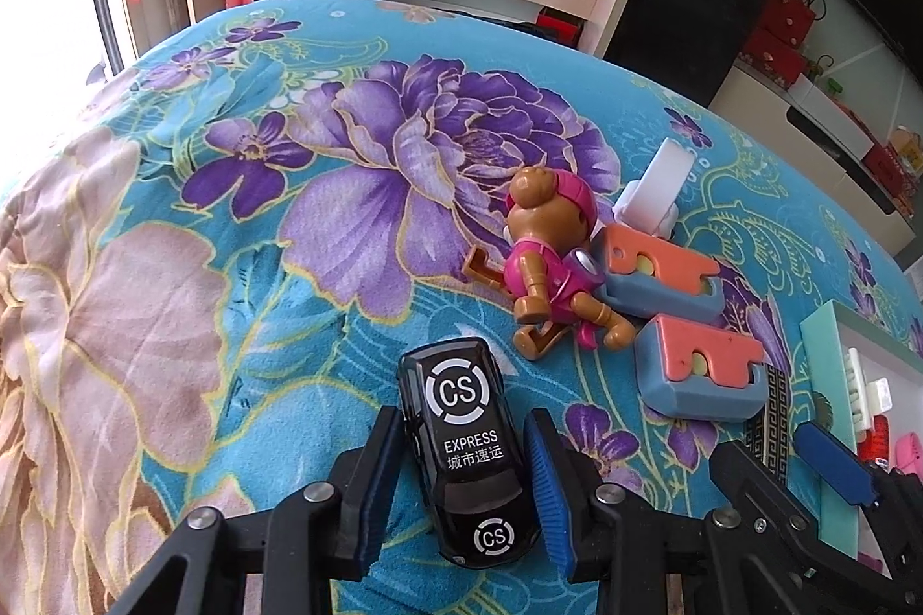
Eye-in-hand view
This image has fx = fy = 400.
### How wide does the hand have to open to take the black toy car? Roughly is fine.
I'd put it at 3 cm.

